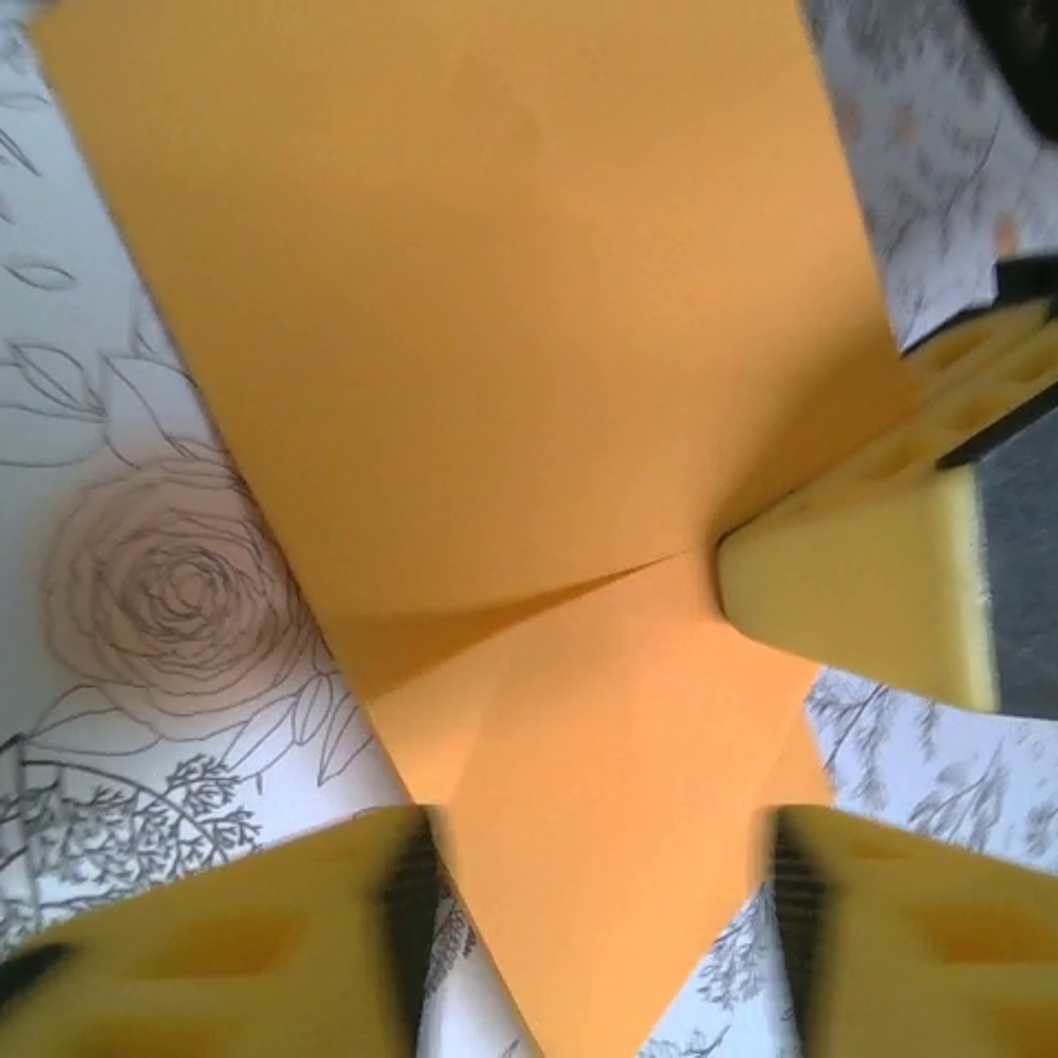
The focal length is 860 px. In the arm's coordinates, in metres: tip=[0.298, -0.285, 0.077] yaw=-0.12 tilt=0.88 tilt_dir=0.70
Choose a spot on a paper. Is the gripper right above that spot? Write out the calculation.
Paper: pixel (497, 331)
Spot straight below the gripper: (376, 785)
Error right in the image ~ 0.000 m
Error up in the image ~ 0.065 m
Image right, in the arm's axes = (cos(yaw), sin(yaw)) = (cos(-0.12), sin(-0.12)) = (0.993, -0.120)
Image up, in the arm's axes = (-sin(yaw), cos(yaw)) = (0.120, 0.993)
Move = error right * image right + error up * image up = 0.000 * (0.993, -0.120) + 0.065 * (0.120, 0.993) = (0.008, 0.065) m
New position = tip + move = (0.298, -0.285) + (0.008, 0.065) = (0.306, -0.220) m
Distance to move = sqrt(0.008**2 + 0.065**2) = 0.065 m
Lined up (within 0.02 m)? 0.065 >= 0.02, so no
